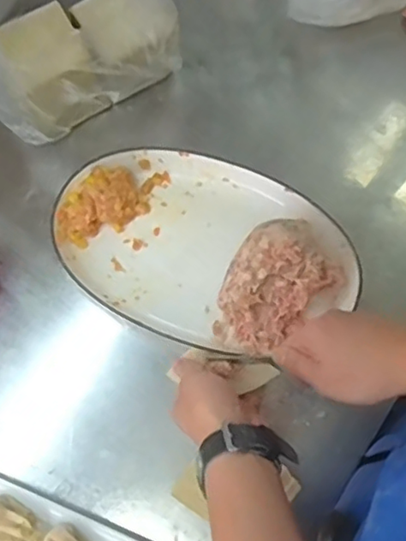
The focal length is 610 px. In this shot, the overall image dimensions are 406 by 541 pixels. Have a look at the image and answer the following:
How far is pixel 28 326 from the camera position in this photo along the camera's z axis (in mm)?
626

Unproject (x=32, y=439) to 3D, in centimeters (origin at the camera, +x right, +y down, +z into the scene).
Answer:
(-16.7, 16.6, 58.8)

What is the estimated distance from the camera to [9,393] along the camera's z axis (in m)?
0.605

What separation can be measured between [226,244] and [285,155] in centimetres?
13.2

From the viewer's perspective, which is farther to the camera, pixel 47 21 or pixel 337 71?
pixel 337 71

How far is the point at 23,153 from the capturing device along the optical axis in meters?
0.702

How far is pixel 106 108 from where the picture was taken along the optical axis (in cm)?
69.3

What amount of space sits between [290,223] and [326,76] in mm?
219

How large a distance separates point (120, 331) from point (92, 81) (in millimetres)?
259

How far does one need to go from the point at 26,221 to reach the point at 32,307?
95 mm

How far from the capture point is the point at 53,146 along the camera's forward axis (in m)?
0.692

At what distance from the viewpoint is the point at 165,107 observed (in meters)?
0.708

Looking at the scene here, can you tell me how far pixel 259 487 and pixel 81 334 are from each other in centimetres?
27.3

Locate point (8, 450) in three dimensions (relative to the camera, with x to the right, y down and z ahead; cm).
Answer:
(-18.9, 17.6, 58.5)

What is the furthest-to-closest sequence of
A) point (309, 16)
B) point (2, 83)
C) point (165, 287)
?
point (309, 16)
point (165, 287)
point (2, 83)

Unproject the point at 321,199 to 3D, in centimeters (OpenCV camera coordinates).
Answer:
(13.4, -8.0, 68.9)

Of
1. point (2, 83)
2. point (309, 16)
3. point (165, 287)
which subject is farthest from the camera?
point (309, 16)

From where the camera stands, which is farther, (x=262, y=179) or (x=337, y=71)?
(x=337, y=71)

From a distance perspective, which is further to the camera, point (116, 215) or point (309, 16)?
point (309, 16)

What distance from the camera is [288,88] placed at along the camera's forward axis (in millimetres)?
698

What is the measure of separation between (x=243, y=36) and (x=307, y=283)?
310 millimetres

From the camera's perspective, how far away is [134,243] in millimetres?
643

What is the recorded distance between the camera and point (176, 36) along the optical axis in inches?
25.73
